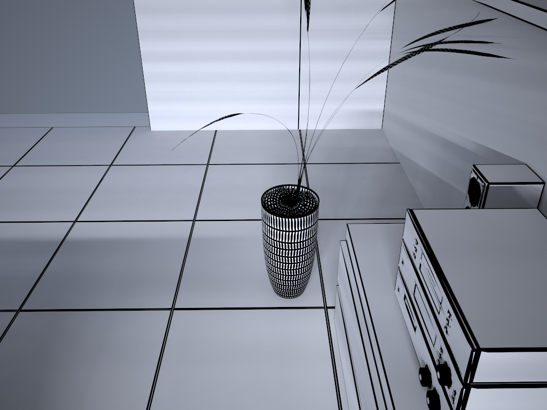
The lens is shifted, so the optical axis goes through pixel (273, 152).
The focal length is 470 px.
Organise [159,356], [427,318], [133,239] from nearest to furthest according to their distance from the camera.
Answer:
[427,318]
[159,356]
[133,239]

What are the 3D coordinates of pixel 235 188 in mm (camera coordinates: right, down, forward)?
(-214, 202, 2675)

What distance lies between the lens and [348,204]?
2.52m

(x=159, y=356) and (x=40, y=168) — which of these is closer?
(x=159, y=356)

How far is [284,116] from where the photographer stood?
3356mm

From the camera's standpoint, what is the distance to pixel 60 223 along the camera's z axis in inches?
93.5

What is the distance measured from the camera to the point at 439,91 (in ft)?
7.37

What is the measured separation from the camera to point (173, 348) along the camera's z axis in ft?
5.52

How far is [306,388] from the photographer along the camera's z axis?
5.05ft

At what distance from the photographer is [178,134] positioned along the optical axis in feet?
11.0

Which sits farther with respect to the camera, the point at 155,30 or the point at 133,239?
the point at 155,30

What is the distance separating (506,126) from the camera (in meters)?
1.61

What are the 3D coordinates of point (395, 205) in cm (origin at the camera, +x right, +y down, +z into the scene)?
(65, 28, 251)

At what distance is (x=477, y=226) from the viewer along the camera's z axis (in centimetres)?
111

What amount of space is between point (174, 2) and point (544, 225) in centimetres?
254

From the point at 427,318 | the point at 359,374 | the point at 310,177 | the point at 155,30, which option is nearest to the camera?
the point at 427,318

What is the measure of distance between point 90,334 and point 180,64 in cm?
192

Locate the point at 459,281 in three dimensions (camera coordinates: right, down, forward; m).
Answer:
(0.37, 0.26, 0.94)

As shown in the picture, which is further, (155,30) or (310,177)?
(155,30)

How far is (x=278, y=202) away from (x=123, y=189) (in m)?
1.26

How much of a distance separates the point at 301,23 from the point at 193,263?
5.69 feet

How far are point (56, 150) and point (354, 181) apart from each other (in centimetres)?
195

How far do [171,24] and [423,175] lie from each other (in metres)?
1.83
